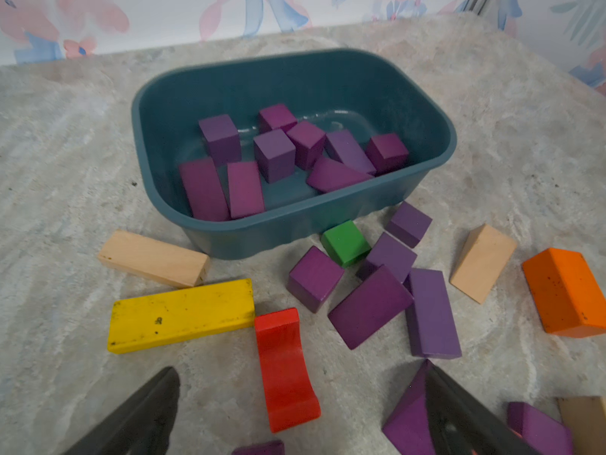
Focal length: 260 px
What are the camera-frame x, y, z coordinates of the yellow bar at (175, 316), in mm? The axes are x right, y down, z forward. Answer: (-83, 52, 165)
